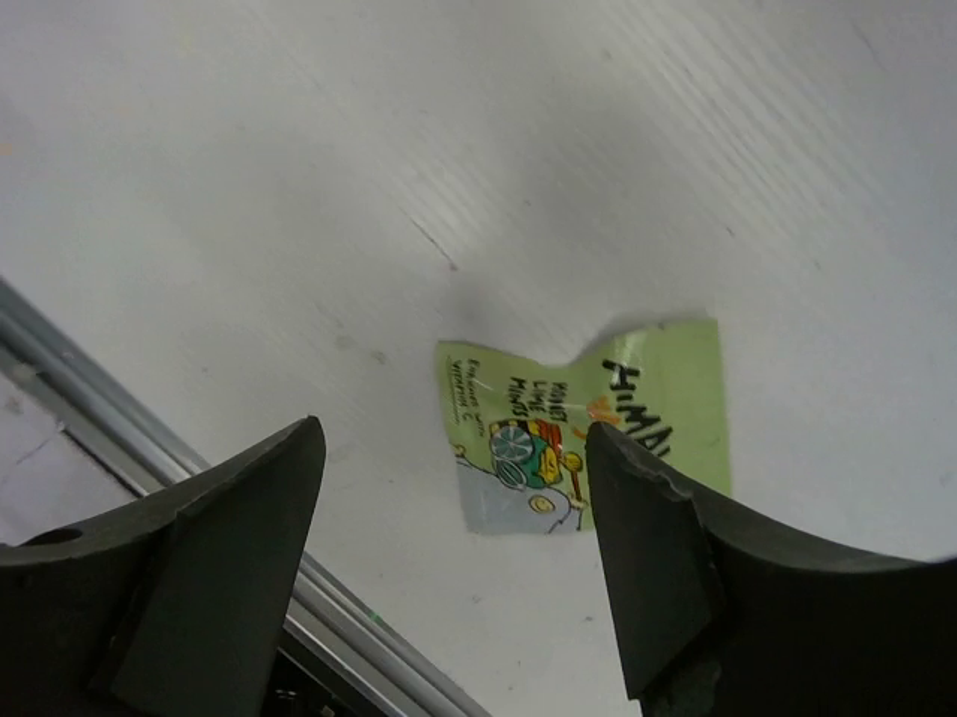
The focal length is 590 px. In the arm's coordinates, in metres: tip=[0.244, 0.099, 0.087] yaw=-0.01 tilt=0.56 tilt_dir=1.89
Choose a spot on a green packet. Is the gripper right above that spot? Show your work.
Green packet: pixel (519, 414)
Going straight down, the gripper lands at: (501, 345)
Gap right in the image ≈ 0.009 m
Gap up in the image ≈ -0.024 m
Image right, in the arm's axes = (cos(yaw), sin(yaw)) = (cos(-0.01), sin(-0.01)) = (1.000, -0.010)
Image up, in the arm's axes = (-sin(yaw), cos(yaw)) = (0.010, 1.000)
Move = gap right * image right + gap up * image up = 0.009 * (1.000, -0.010) + (-0.024) * (0.010, 1.000) = (0.009, -0.024) m
Goal = tip + move = (0.244, 0.099) + (0.009, -0.024) = (0.253, 0.075) m
Length of the move = sqrt(0.009^2 + (-0.024)^2) = 0.026 m
Lined up (within 0.02 m)? 0.026 >= 0.02, so no
